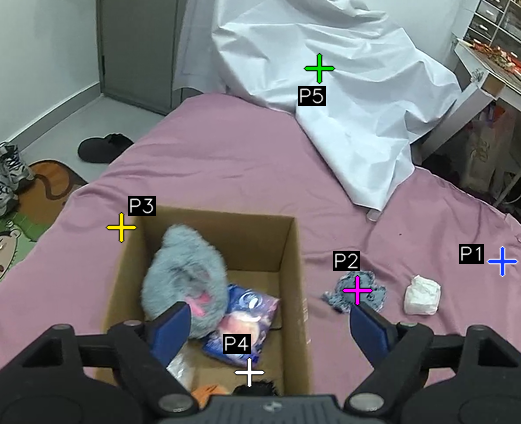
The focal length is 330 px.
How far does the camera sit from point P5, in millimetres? 651 millimeters
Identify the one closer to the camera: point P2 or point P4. point P4
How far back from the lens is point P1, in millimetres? 438 millimeters
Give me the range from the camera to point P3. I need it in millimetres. 382 millimeters
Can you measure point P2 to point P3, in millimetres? 293 millimeters
